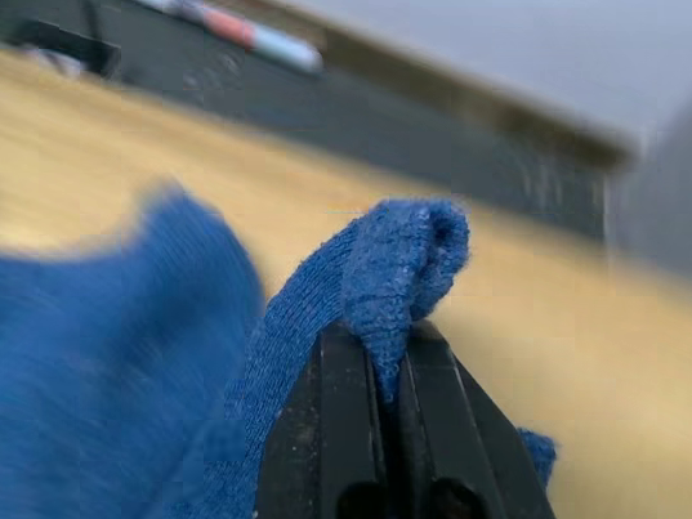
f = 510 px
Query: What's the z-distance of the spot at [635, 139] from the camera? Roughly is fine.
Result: Roughly 91 cm.
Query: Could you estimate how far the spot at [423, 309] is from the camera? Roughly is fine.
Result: Roughly 9 cm.
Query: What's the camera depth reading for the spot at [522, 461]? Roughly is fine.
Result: Roughly 6 cm.
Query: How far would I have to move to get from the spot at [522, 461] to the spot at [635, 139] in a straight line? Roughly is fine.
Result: Roughly 100 cm.
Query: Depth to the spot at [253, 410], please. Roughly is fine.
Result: Roughly 10 cm.
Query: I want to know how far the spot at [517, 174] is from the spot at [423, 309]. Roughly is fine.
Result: Roughly 93 cm.
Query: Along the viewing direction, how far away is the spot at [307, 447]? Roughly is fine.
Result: Roughly 6 cm.
